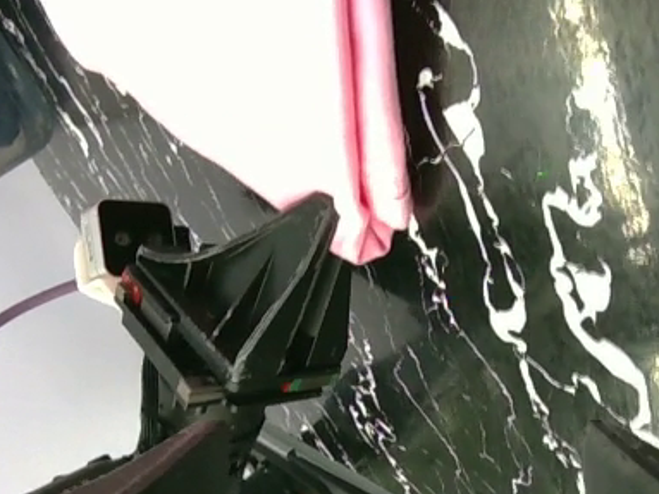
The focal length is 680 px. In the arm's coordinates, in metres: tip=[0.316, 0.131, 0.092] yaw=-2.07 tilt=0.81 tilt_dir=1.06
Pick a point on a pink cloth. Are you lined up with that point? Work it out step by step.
Pink cloth: at (250, 35)
Spot straight below the gripper: (625, 251)
Gap right in the image ≈ -0.126 m
Gap up in the image ≈ 0.029 m
Image right, in the arm's axes = (cos(yaw), sin(yaw)) = (cos(-2.07), sin(-2.07)) = (-0.479, -0.878)
Image up, in the arm's axes = (-sin(yaw), cos(yaw)) = (0.878, -0.479)
Move = gap right × image right + gap up × image up = -0.126 × (-0.479, -0.878) + 0.029 × (0.878, -0.479) = (0.086, 0.097) m
New position = tip + move = (0.316, 0.131) + (0.086, 0.097) = (0.402, 0.228) m
Length of the move = √(0.086² + 0.097²) = 0.130 m
Lined up (within 0.02 m)? 0.130 ≥ 0.02, so no
